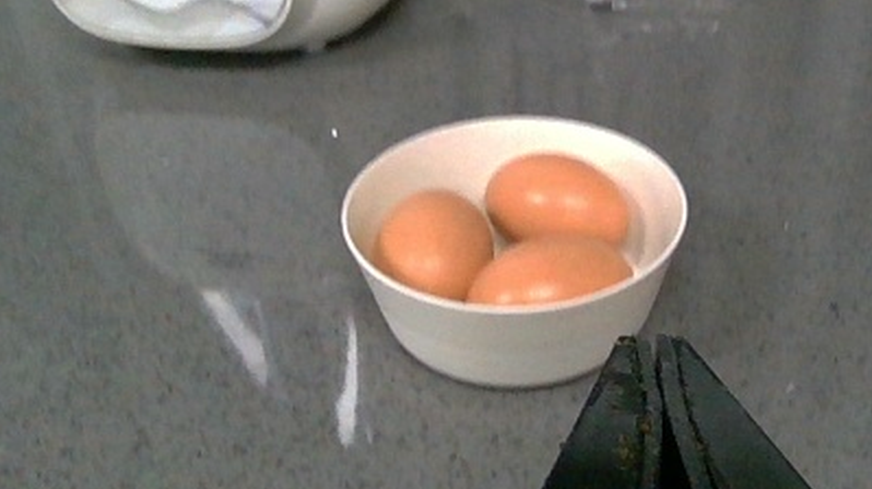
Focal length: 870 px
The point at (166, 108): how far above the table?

0.0 inches.

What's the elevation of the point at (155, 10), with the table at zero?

1.7 inches.

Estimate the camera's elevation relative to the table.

8.5 inches.

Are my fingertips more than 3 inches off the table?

Yes.

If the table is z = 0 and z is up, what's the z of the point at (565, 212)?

1.3 inches.

